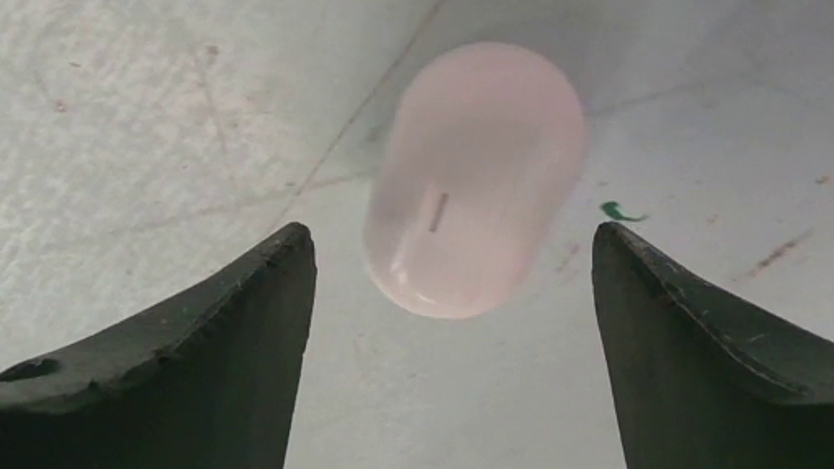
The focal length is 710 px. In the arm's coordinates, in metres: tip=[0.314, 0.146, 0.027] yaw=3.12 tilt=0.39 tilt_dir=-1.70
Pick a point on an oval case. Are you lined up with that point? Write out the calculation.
Oval case: at (472, 165)
Where the gripper would land: (449, 235)
Error right in the image ≈ 0.005 m
Error up in the image ≈ 0.021 m
Image right, in the arm's axes = (cos(yaw), sin(yaw)) = (cos(3.12), sin(3.12)) = (-1.000, 0.022)
Image up, in the arm's axes = (-sin(yaw), cos(yaw)) = (-0.022, -1.000)
Move = error right * image right + error up * image up = 0.005 * (-1.000, 0.022) + 0.021 * (-0.022, -1.000) = (-0.005, -0.021) m
Goal = tip + move = (0.314, 0.146) + (-0.005, -0.021) = (0.309, 0.125) m
Distance to move = sqrt((-0.005)^2 + (-0.021)^2) = 0.022 m
Lined up (within 0.02 m)? 0.022 >= 0.02, so no
